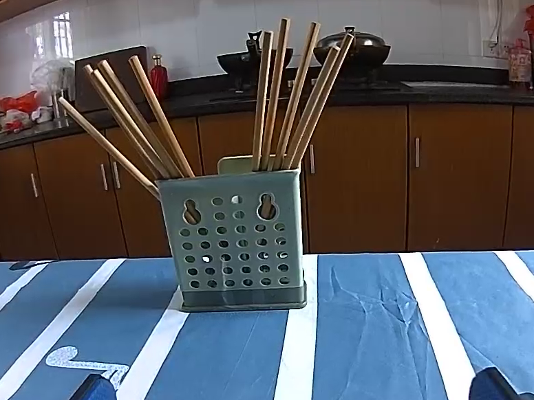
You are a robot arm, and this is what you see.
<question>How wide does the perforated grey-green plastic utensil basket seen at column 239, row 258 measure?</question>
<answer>126 mm</answer>
